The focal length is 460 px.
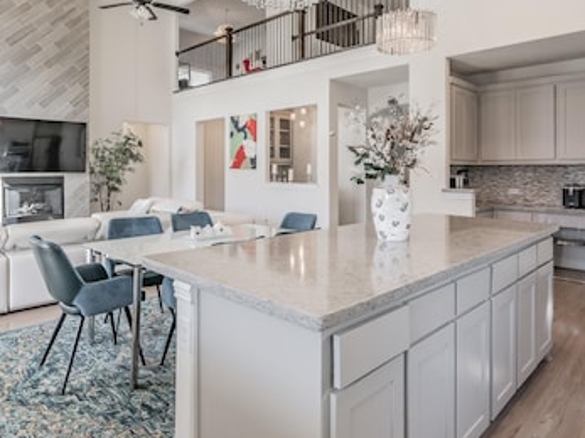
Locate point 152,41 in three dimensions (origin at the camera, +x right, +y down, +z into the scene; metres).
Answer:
(-2.88, -3.69, 9.16)

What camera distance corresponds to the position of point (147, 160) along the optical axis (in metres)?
10.2

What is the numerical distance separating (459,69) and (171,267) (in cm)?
518

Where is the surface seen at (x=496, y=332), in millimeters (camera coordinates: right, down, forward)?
(974, 532, 2243)

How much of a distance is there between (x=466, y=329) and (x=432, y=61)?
13.6ft

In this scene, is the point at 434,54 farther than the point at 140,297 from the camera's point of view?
Yes

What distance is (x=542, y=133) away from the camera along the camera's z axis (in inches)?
213

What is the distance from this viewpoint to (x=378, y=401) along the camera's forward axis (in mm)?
1461

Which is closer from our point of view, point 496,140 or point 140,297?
point 140,297

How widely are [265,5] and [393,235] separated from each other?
1836 mm

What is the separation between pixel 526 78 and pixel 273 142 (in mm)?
4013

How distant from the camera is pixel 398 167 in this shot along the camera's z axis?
7.73 ft

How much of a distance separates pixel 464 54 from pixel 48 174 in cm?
666

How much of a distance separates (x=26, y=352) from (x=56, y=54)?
6003 millimetres

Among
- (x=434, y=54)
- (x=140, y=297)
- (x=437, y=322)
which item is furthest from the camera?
(x=434, y=54)

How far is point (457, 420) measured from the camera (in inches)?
76.6

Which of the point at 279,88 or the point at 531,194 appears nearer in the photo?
the point at 531,194

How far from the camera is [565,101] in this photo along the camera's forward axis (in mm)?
5221

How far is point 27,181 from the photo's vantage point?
7.49 metres

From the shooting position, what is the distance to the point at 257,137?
26.1 ft

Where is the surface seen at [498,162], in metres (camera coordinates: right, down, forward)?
(2.64, -0.74, 5.81)

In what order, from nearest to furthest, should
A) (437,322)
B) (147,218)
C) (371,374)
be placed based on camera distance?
(371,374) < (437,322) < (147,218)

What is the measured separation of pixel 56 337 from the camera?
3395 millimetres
